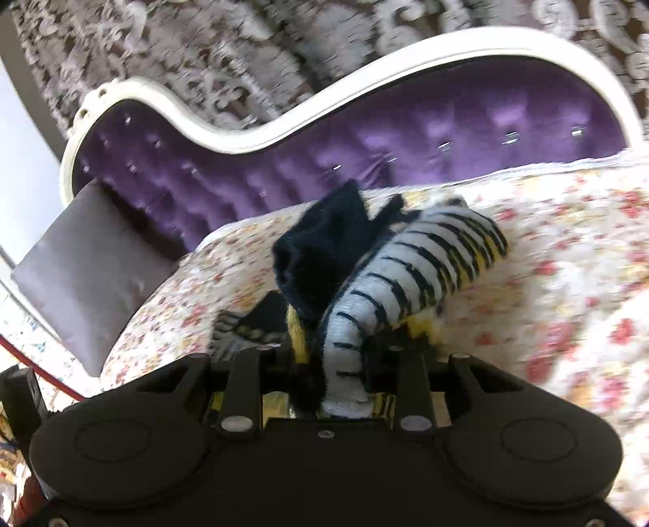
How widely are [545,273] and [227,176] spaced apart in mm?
586

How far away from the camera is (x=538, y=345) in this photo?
0.182 meters

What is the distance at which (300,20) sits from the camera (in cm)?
33.8

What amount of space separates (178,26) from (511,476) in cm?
68.1

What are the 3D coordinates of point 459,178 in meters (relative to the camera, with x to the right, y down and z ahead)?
(0.177, -0.118, 0.368)

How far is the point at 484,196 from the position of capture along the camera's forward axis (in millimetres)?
329

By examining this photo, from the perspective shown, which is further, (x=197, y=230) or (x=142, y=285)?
(x=197, y=230)

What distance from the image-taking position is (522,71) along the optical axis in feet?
0.817

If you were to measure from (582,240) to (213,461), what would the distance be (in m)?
0.324

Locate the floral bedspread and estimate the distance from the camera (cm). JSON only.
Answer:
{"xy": [567, 263], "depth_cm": 21.2}

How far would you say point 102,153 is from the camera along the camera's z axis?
0.581m

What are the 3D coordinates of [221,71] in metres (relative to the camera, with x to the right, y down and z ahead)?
(-0.203, -0.373, 0.466)

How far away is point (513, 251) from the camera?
25.7 cm

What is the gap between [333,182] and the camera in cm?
48.2

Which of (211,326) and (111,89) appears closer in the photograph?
(211,326)

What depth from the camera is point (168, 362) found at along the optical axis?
40.4 cm

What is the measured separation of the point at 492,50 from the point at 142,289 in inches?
30.73

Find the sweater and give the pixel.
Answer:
(388, 268)

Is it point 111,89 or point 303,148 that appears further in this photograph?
point 111,89
